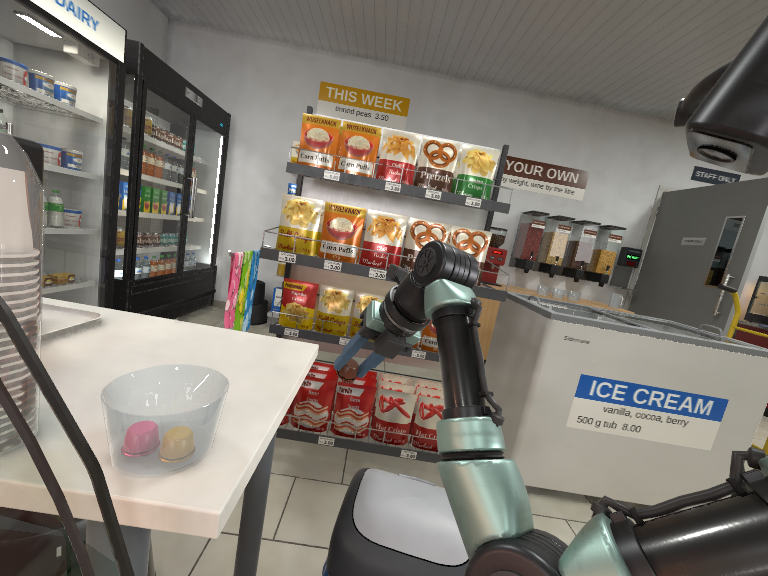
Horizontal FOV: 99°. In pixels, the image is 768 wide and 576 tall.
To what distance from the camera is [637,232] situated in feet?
11.504

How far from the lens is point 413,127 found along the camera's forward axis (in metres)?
3.333

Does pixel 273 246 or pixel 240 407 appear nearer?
pixel 240 407

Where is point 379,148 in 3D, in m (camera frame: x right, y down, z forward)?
(-0.023, -0.698, 1.655)

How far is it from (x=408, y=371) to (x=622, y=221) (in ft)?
9.154

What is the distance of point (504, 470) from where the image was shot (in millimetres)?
270

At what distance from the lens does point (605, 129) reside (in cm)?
334.5

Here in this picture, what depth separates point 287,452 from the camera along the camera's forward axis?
156.0 centimetres

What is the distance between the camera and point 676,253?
3178mm

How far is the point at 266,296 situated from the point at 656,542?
368.3 centimetres

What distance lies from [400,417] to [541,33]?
9.367ft

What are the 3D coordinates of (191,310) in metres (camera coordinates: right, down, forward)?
(-1.845, 0.216, 3.170)

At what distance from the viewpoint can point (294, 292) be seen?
63.02 inches

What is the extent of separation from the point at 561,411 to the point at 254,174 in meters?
3.334

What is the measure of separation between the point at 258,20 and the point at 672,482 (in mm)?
4348

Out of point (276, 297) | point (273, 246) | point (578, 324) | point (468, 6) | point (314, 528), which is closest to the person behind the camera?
point (314, 528)

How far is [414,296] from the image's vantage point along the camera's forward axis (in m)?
0.402

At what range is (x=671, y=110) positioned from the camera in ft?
10.384

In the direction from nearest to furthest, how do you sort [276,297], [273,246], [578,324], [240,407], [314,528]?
[240,407]
[314,528]
[578,324]
[276,297]
[273,246]

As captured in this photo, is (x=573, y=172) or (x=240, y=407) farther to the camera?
(x=573, y=172)

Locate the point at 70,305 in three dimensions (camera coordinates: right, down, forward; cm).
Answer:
(-71.8, 4.0, 75.7)

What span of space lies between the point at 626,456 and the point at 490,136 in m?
2.940

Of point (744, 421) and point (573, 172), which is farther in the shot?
point (573, 172)
